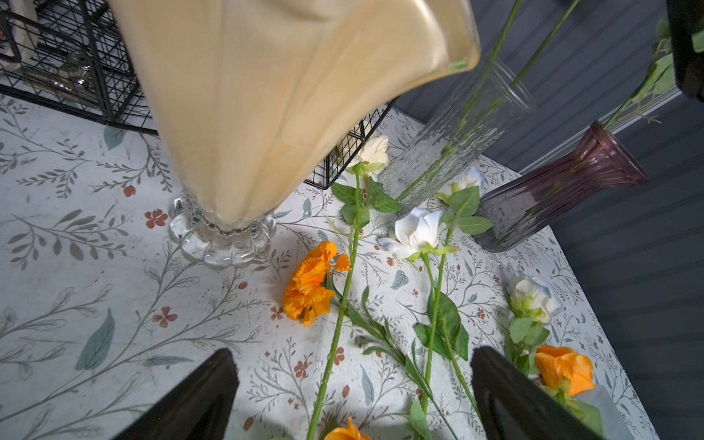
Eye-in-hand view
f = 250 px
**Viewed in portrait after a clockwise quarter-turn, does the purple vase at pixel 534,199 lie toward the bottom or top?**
bottom

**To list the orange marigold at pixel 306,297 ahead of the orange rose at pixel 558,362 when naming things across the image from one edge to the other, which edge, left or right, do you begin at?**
left

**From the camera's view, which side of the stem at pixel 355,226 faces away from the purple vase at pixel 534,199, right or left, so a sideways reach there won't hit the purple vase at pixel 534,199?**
left

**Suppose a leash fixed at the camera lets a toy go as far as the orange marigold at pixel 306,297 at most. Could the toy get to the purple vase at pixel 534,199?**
no

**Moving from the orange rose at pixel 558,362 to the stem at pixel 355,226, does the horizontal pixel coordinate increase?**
no

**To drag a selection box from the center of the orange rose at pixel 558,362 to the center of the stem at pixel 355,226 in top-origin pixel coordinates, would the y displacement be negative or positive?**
negative

